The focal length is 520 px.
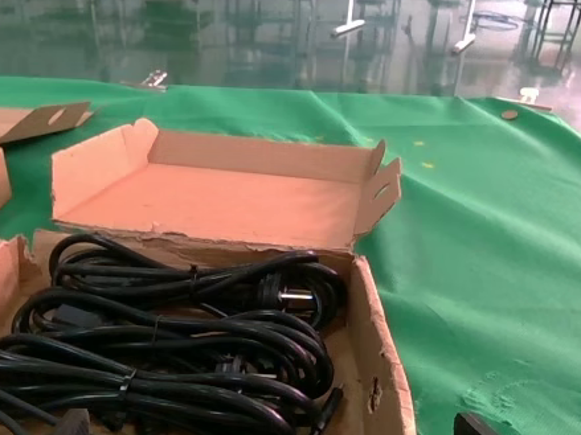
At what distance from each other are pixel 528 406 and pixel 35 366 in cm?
27.4

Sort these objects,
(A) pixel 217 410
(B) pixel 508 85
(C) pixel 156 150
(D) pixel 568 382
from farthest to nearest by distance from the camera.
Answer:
(B) pixel 508 85 → (C) pixel 156 150 → (D) pixel 568 382 → (A) pixel 217 410

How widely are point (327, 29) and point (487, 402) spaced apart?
11.277 ft

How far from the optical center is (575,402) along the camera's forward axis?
30.6cm

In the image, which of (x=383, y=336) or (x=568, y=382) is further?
(x=568, y=382)

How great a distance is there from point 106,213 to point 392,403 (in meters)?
0.273

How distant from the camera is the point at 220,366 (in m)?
0.284

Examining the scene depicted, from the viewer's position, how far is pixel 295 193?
476mm

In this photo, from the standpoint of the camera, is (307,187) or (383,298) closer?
(383,298)

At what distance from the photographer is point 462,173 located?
0.530 metres

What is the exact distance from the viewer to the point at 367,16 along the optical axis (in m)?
3.677

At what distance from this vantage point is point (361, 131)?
60.8cm

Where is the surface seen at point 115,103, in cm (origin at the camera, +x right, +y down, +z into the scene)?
(-22.9, -14.9, 66.2)

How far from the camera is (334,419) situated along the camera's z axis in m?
0.285

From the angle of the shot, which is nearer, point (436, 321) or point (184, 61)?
point (436, 321)

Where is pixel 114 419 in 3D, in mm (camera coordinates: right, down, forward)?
(-94, 108, 270)

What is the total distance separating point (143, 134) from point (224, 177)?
0.103 meters

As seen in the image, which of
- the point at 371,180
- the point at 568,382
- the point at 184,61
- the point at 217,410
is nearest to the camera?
the point at 217,410

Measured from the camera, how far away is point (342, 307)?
0.342m

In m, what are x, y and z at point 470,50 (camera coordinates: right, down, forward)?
(1.056, -0.984, 3.110)

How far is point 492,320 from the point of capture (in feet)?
1.177

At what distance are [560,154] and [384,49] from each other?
8.967 ft

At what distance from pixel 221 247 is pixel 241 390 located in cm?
11.7
